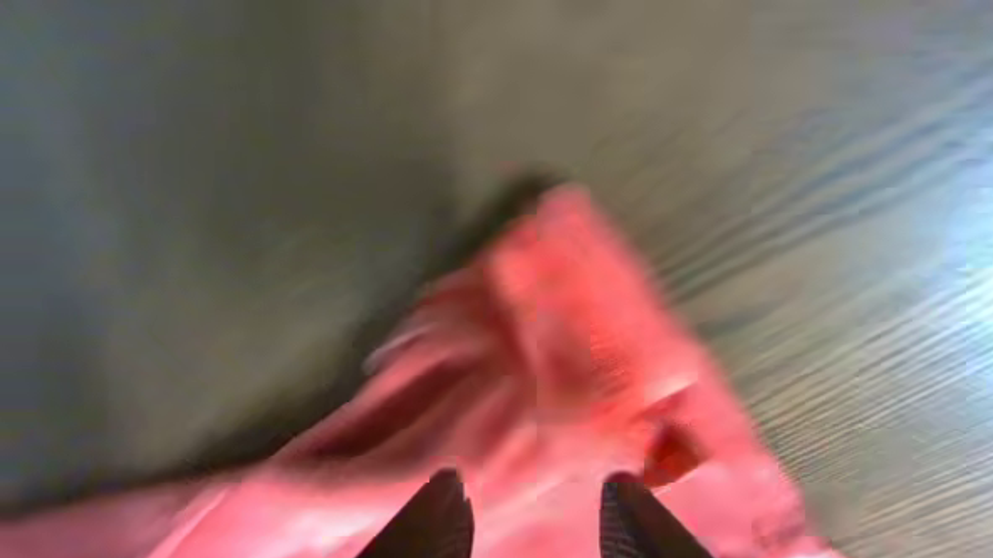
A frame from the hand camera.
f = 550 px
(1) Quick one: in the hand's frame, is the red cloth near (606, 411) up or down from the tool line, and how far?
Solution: Go 2.6 centimeters down.
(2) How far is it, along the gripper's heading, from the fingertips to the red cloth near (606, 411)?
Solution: 6.2 centimeters forward.
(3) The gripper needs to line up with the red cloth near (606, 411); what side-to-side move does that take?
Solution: I'd say 2.2 centimeters to the right.
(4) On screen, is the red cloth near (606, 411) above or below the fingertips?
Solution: The red cloth near (606, 411) appears above the fingertips in the image.
